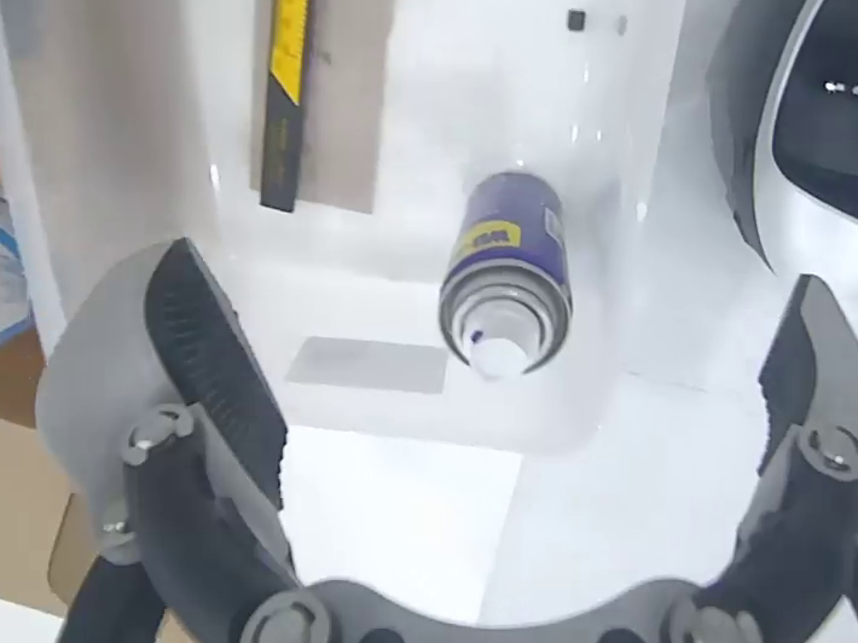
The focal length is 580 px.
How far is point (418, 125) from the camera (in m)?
0.257
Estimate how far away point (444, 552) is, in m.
0.361
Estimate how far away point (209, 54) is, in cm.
25.2
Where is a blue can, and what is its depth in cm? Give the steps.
Position in the image: (504, 308)
Opposite edges: (446, 275), (568, 275)
Size in pixels = 568 - 446 = 122 px
Actual size ≈ 4.0 cm
Depth = focal length * actual size / size in pixels = 580 * 4.0 / 122 = 19.0 cm
